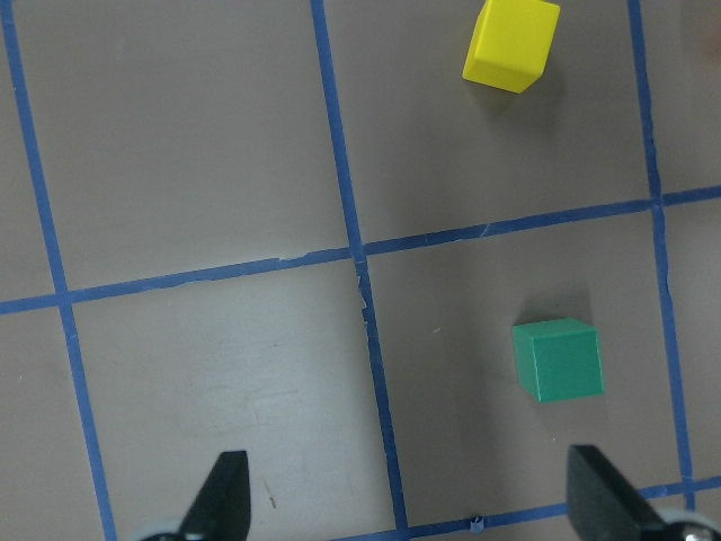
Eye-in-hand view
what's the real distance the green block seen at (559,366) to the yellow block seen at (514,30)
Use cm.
23.4 cm

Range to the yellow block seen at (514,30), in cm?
35.5 cm

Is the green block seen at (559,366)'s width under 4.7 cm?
No

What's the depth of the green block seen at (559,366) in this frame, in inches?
14.5 in

